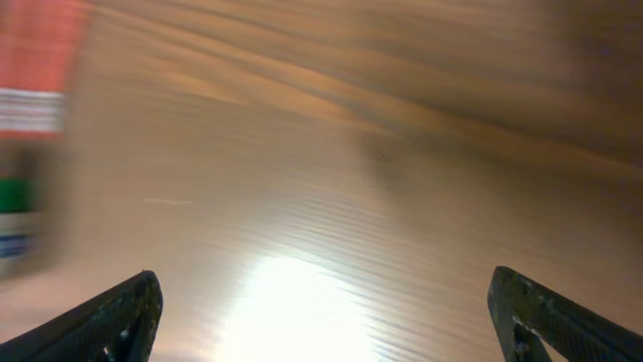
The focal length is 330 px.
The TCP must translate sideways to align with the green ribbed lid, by 25 centimeters left.
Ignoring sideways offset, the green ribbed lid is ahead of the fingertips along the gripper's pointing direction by 16 centimeters.
